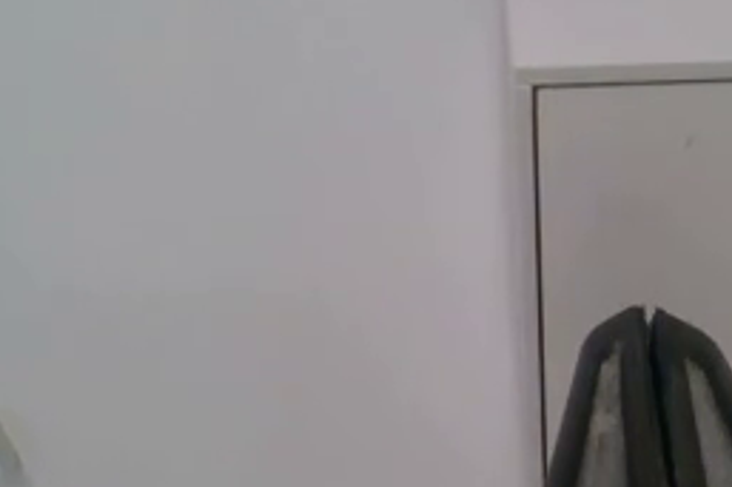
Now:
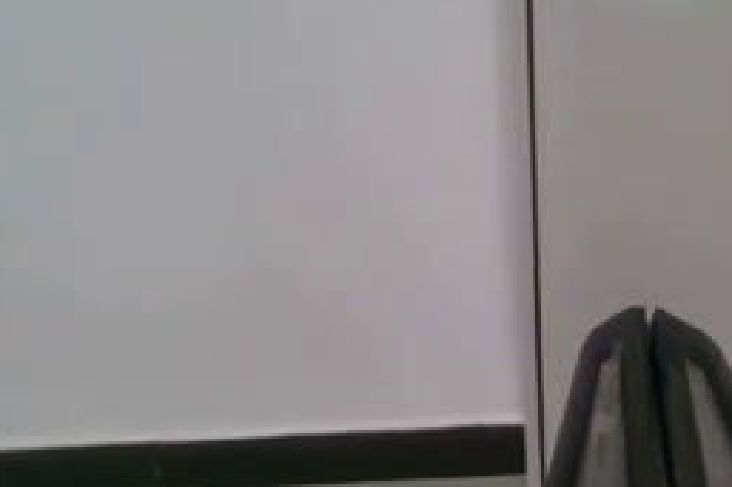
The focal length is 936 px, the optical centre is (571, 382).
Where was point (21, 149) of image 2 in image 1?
[95, 326]
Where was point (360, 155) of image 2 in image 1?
[389, 326]
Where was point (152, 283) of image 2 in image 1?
[205, 427]
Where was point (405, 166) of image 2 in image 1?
[428, 333]
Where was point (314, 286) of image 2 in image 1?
[347, 427]
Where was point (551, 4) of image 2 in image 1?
[557, 320]
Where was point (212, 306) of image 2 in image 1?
[256, 444]
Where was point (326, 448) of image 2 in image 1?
out of view
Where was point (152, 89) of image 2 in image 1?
[210, 279]
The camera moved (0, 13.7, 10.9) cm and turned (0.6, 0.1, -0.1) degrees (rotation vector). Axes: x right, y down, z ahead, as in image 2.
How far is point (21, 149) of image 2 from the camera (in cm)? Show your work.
In image 1: (95, 326)
Lens distortion: small
Without the rotation = (95, 326) rotated by (-0.6, -0.1, 0.1) degrees = (93, 335)
Disparity in y = 335 − 149 = 186 px
Pixels from centre = 335 − 382 = -47 px
Depth = (focal length × move down − pixels from centre × move ahead) ÷ disparity = (936 × 13.7 − (-47) × 10.9) ÷ 186 = (12823.2 − (-512.3)) ÷ 186 = 13335.5 ÷ 186 = 71.7 cm
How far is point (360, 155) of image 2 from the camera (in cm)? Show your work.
In image 1: (389, 326)
Lens distortion: small
Without the rotation = (389, 326) rotated by (-0.6, -0.1, 0.1) degrees = (387, 335)
Disparity in y = 335 − 155 = 180 px
Pixels from centre = 335 − 382 = -47 px
Depth = (focal length × move down − pixels from centre × move ahead) ÷ disparity = (936 × 13.7 − (-47) × 10.9) ÷ 180 = (12823.2 − (-512.3)) ÷ 180 = 13335.5 ÷ 180 = 74.1 cm
